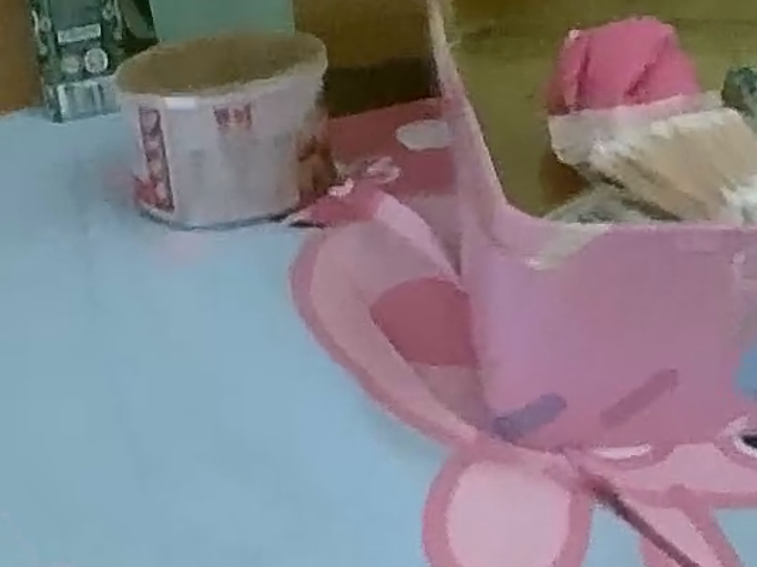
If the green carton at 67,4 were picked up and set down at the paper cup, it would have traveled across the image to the right.
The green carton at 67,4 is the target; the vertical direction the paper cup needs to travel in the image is up.
